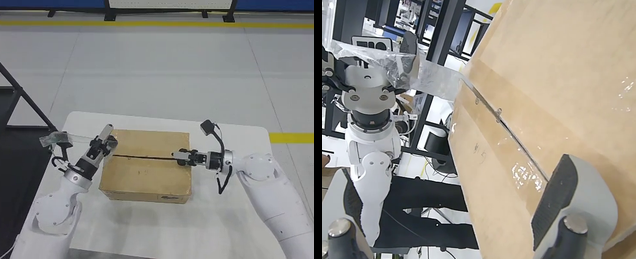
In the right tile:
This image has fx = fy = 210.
Seen from the camera, point (x=627, y=158) lies at a depth of 10.4 cm.
Straight-line distance, point (x=359, y=153) to point (x=516, y=128): 32.6 cm.
From the lens, point (x=359, y=153) is about 37.4 cm away.
From the lens, point (x=367, y=145) is about 36.6 cm away.
The depth at point (x=516, y=128) is 18.5 cm.
Measured from the camera, point (x=569, y=113) is 13.9 cm away.
As far as I can tell, point (x=558, y=190) is 9.3 cm from the camera.
The image puts point (x=628, y=125) at a depth of 10.7 cm.
